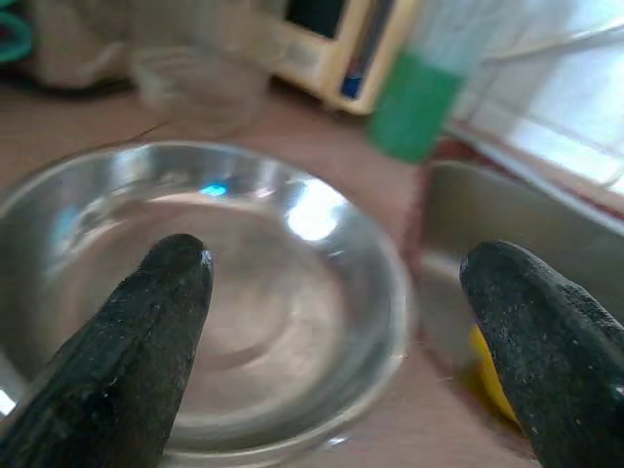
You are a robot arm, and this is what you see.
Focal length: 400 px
The real-world distance between point (29, 153) and point (206, 292) is approximately 175 mm.
In this image, the depth of point (417, 347) is roughly 192 mm.
Point (29, 153) appears at a camera distance of 202 mm.
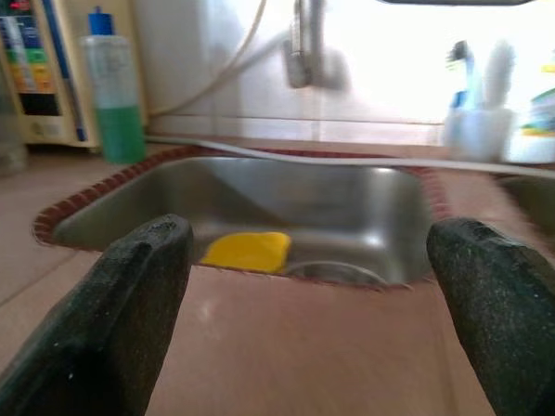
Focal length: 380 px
The real-world distance between point (407, 112) and point (355, 58) is approximately 117 mm.
In this image, the depth of point (357, 212) is roughly 567 mm.
Point (355, 58) appears at a camera distance of 568 mm.
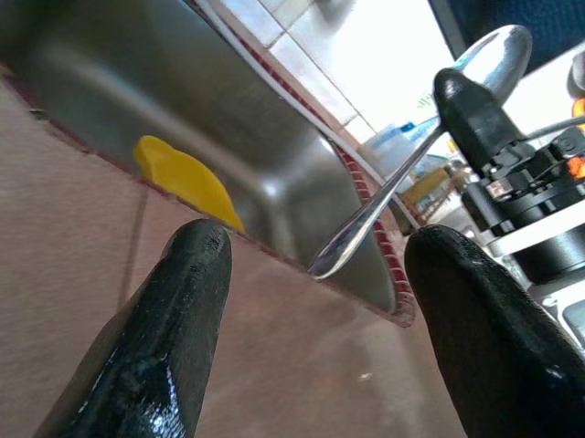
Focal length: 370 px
The real-world distance between point (147, 145) and point (398, 110) is approximately 407 mm.
In this image, the depth of point (34, 46) is roughly 319 mm.
Point (148, 306) appears at a camera distance of 63 mm.
